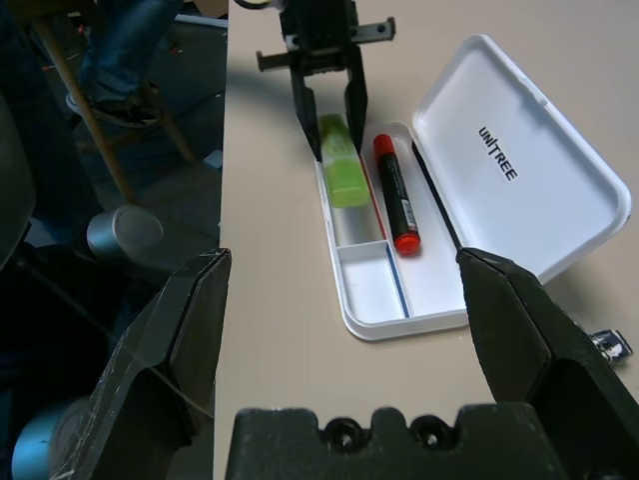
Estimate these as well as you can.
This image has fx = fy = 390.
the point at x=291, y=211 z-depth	12.3 in
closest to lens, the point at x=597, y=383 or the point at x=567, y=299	the point at x=597, y=383
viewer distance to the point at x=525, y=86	9.8 in
